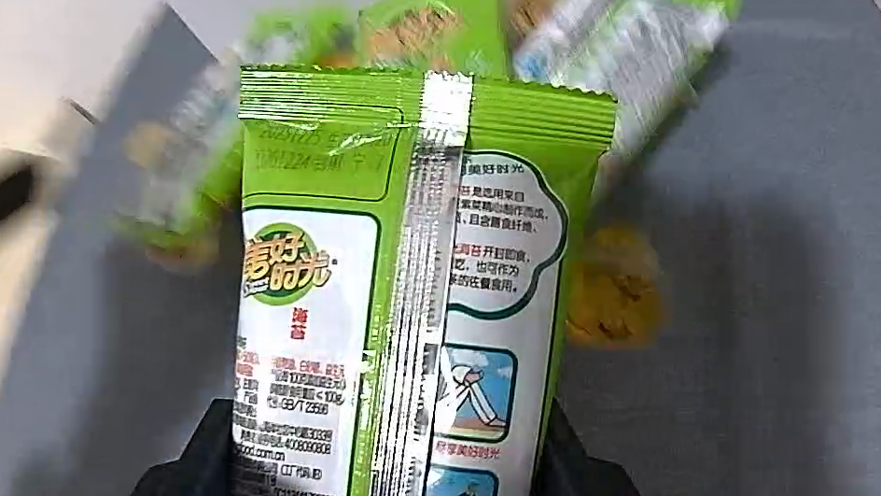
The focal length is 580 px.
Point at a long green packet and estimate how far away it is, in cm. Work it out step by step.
Location: (412, 210)
Edges: (237, 374), (544, 424)
Size in pixels = √((544 − 237)² + (424 − 374)²) = 311 px
True size ≈ 5.4 cm
Depth = focal length × true size / size in pixels = 580 × 5.4 / 311 = 10.1 cm
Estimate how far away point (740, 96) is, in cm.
21.8
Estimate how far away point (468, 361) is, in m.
0.093
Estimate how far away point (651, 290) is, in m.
0.201
